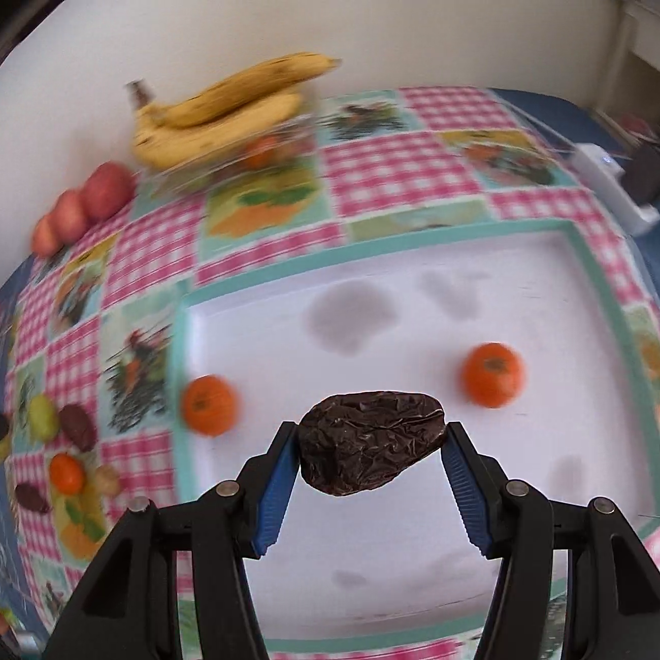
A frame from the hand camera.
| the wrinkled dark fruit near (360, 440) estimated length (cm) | 5.0 |
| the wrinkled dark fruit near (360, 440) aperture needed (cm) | 3.3 |
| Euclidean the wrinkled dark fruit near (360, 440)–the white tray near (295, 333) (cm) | 11.8 |
